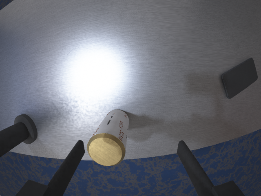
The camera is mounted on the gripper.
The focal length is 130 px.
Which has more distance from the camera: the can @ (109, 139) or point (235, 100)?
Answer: point (235, 100)
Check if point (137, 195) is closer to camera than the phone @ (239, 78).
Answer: Nope.
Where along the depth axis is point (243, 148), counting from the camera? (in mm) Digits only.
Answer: 1264
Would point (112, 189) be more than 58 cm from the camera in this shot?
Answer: Yep.
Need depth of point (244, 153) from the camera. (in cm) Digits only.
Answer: 127.8
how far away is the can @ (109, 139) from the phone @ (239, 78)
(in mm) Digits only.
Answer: 340
